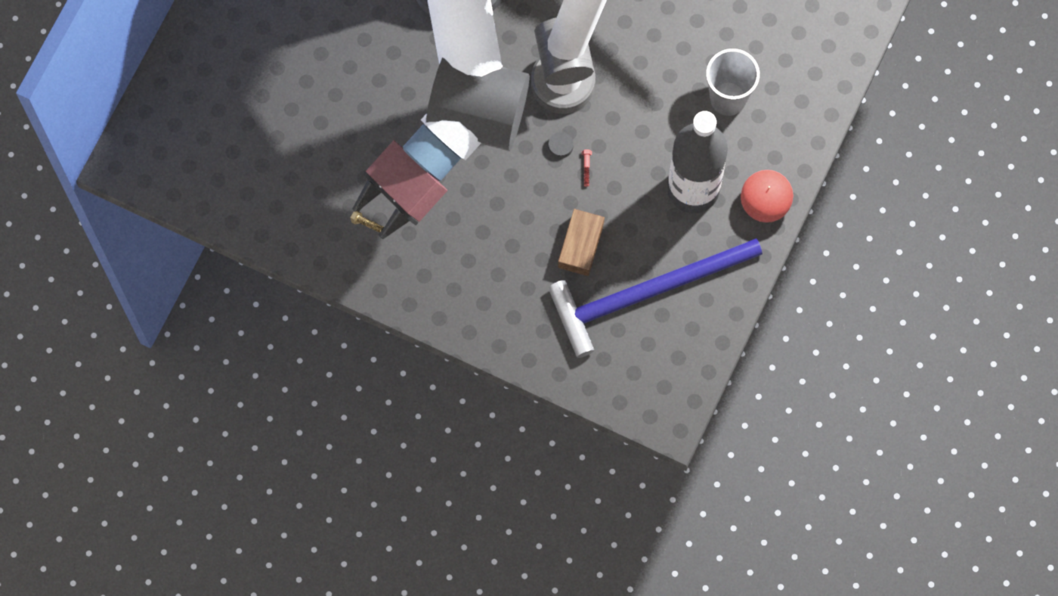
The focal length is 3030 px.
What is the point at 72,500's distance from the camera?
5235 millimetres

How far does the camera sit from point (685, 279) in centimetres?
434.0

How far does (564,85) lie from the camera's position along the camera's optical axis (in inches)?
170.32

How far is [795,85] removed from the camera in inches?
174.85

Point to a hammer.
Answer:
[639, 293]

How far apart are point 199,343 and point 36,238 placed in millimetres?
352

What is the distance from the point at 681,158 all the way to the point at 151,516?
1.455 metres

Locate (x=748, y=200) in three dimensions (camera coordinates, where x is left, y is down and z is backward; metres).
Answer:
(-0.315, -0.140, -4.336)

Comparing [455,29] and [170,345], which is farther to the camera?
[170,345]

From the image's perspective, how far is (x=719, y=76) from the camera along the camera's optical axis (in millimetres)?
4408

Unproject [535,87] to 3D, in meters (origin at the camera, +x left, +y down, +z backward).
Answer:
(-0.009, -0.306, -4.405)

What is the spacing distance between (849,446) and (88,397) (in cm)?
132.9

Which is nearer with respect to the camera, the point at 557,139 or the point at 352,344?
the point at 557,139

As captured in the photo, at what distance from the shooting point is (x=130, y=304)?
198.03 inches

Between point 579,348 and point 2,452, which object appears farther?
point 2,452

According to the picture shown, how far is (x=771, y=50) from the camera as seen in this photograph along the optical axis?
445.6cm

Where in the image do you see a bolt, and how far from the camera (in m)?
(586, 166), 4.398 m

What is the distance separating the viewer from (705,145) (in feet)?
13.646

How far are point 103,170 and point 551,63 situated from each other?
2.236 feet
